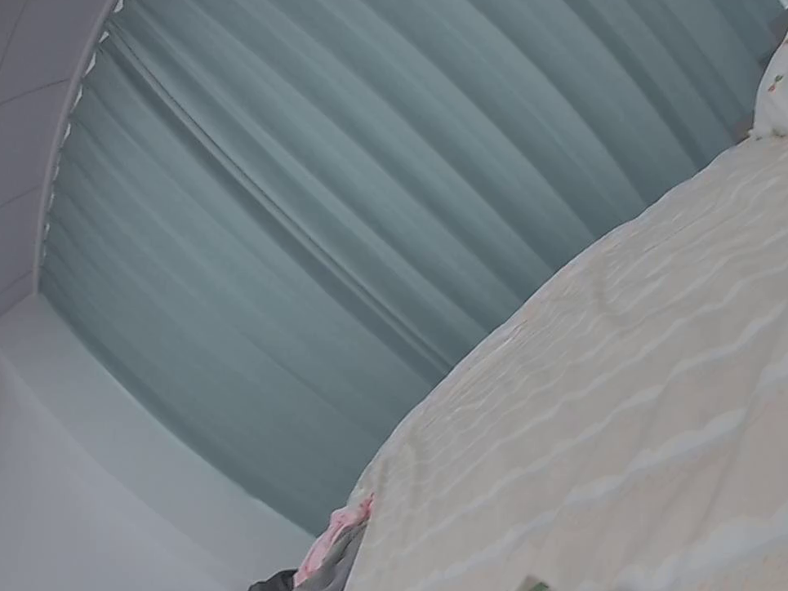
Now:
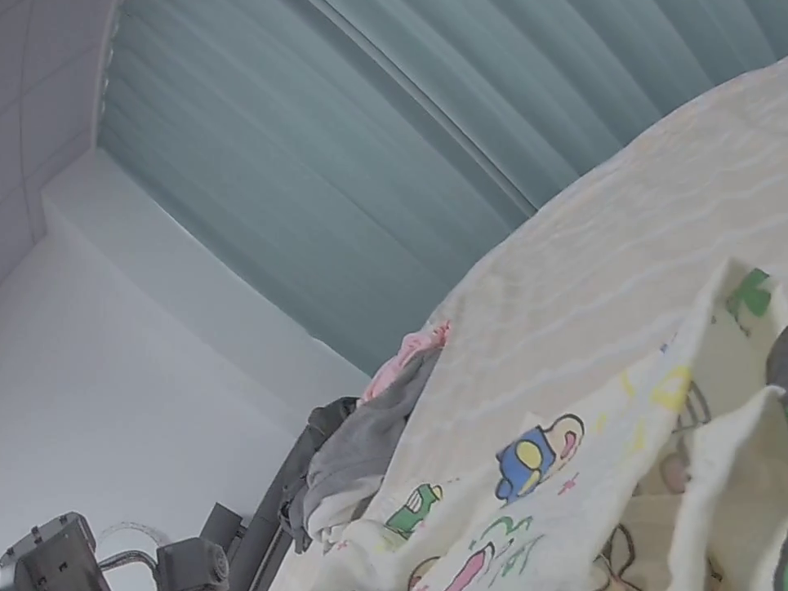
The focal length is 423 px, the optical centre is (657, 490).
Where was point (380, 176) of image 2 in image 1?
[303, 342]
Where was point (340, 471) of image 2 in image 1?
out of view
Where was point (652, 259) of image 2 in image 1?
[512, 463]
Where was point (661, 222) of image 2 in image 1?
[525, 418]
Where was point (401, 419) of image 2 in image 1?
out of view
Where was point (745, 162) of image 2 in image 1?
[588, 353]
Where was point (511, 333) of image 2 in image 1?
[417, 522]
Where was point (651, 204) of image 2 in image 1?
[522, 393]
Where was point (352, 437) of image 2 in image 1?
out of view
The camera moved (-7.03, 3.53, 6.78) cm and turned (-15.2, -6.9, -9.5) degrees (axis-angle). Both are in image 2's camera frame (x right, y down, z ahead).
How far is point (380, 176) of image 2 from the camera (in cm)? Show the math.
Same point in image 1: (303, 342)
Lens distortion: too large to triangulate
Estimated depth ≈ 123.5 cm
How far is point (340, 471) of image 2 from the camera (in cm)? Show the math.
Same point in image 1: out of view, so can't triangulate
Estimated depth ≈ 44.9 cm
